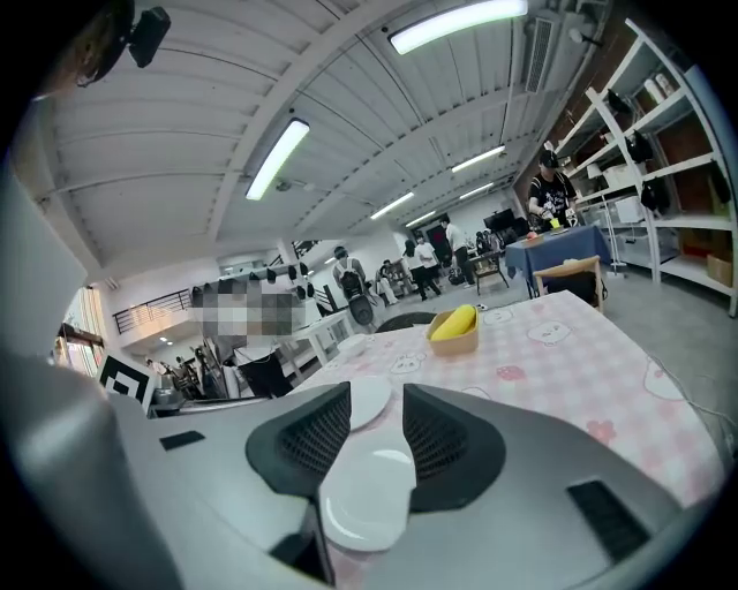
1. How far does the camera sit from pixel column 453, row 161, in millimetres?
3454 millimetres.
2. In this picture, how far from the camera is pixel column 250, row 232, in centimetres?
310.9 centimetres.
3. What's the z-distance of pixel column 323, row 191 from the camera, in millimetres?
3088 millimetres.
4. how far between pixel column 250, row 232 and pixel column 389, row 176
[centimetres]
322.3 centimetres.
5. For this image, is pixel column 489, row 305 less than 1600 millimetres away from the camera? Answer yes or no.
No.
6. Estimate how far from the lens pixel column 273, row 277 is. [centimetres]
282.5 centimetres.
